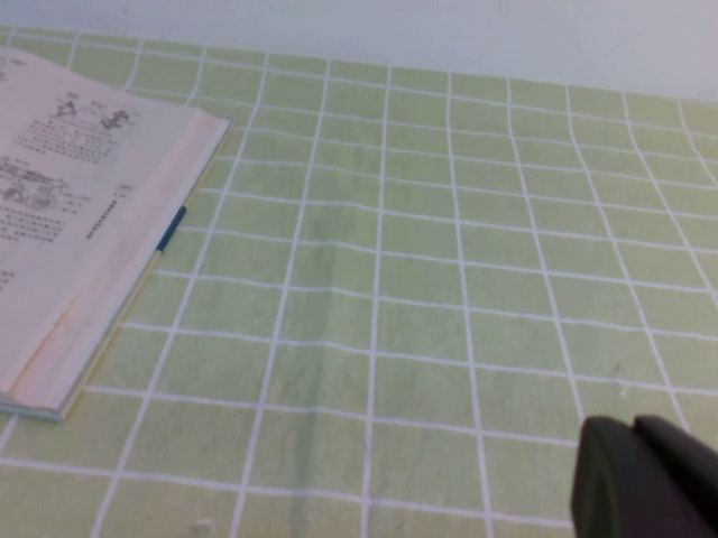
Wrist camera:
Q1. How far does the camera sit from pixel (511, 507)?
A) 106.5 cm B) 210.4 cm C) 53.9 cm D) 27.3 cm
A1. D)

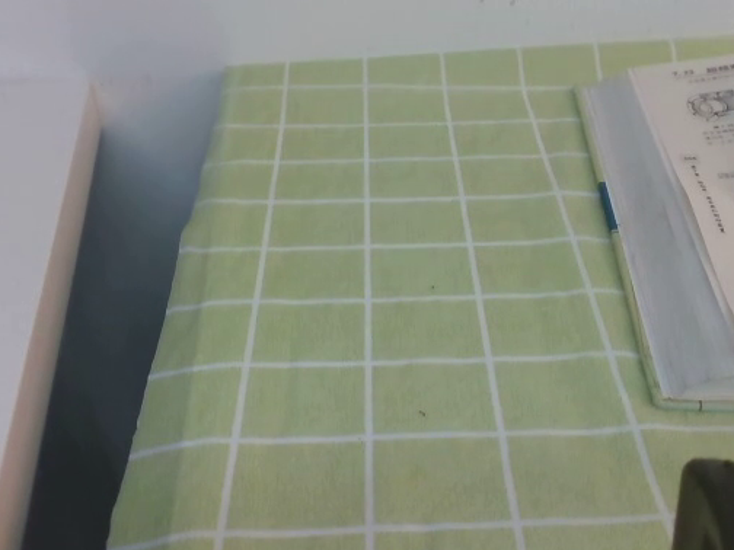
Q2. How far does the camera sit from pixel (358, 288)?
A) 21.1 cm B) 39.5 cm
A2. B)

